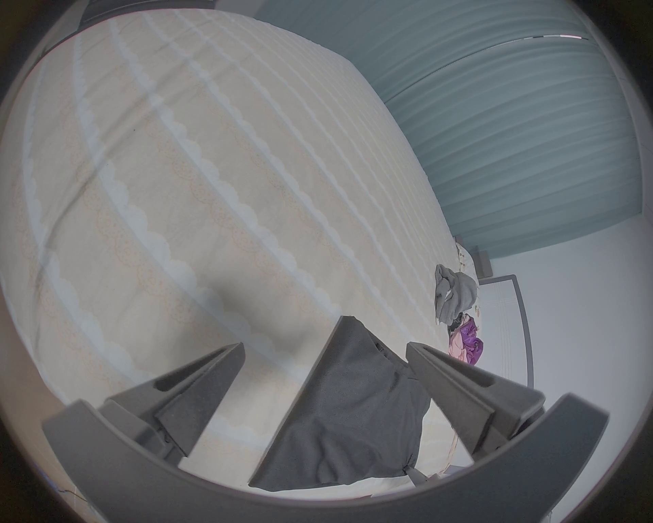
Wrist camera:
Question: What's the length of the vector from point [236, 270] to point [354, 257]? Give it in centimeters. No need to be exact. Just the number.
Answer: 16

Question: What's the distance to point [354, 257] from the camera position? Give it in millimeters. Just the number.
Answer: 250

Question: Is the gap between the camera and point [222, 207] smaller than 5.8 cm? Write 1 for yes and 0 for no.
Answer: 0

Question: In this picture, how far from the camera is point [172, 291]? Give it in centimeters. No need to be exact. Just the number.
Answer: 10

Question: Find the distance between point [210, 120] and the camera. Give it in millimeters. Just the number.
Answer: 136

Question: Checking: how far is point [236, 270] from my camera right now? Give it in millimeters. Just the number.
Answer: 139

